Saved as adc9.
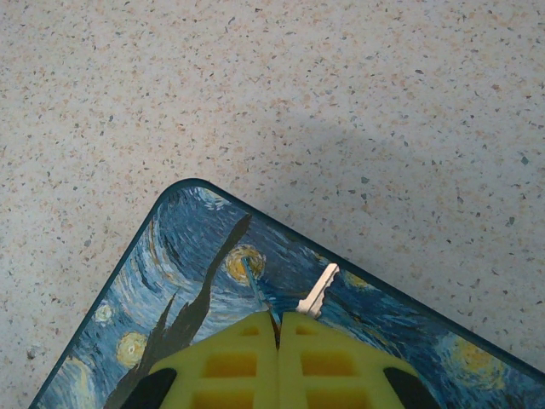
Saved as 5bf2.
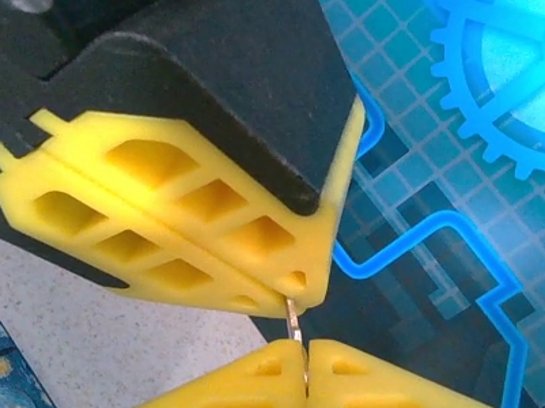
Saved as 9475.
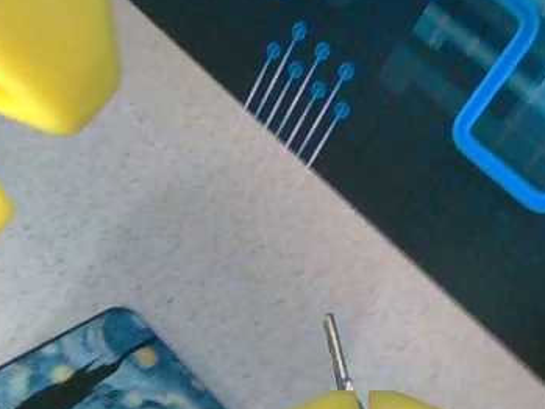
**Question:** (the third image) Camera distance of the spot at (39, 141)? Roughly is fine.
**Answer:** 58 cm

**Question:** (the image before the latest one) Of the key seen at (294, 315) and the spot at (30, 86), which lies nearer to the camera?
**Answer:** The spot at (30, 86)

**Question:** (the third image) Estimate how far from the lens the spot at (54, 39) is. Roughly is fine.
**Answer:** 9 cm

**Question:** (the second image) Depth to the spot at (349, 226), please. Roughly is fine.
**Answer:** 63 cm

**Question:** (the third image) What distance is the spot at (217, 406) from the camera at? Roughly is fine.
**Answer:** 37 cm

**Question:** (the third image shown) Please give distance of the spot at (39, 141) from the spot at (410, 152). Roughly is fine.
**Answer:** 36 cm

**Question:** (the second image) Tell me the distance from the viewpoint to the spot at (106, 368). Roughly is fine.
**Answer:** 49 cm

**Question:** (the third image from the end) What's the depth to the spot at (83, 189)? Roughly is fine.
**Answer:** 22 cm

